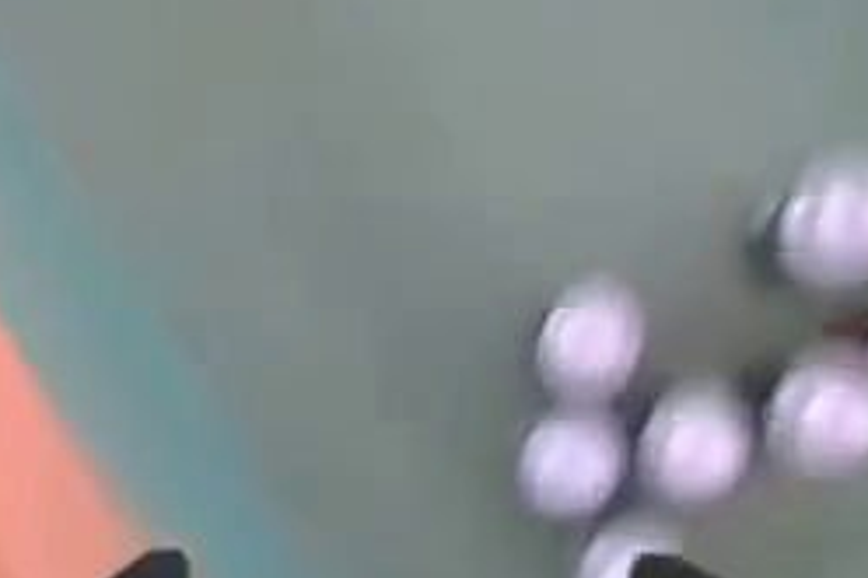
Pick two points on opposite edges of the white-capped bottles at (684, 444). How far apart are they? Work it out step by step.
Physical size ≈ 2.1 cm
Edge pixels: (638, 444), (750, 444)
Size in pixels = 750 - 638 = 112 px
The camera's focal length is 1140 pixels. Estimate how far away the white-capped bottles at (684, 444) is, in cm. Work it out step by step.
Distance = focal length × physical size / size in pixels = 1140 × 2.1 / 112 = 21.4 cm
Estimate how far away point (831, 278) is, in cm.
22.3
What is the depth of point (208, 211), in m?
0.235
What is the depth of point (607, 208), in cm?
22.6
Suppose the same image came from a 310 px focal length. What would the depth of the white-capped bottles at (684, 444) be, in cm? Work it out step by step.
Distance = focal length × physical size / size in pixels = 310 × 2.1 / 112 = 5.8 cm
